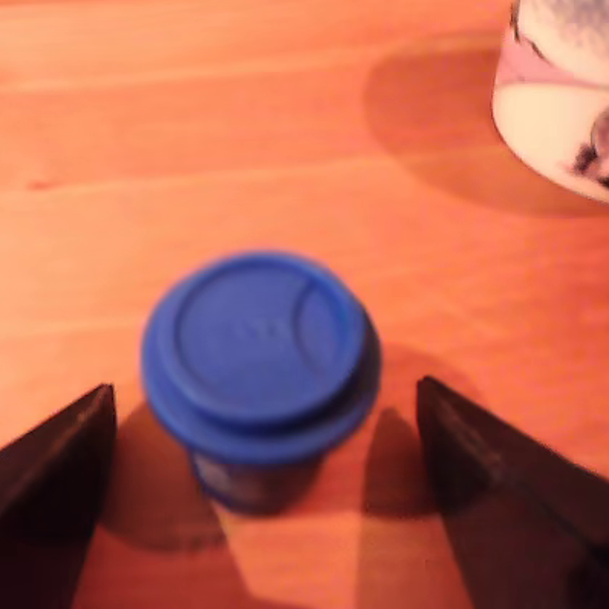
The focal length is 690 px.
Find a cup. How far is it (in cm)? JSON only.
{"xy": [263, 349], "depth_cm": 10.2}
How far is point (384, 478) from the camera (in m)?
0.13
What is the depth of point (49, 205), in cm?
18.0
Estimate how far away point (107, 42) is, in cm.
22.9
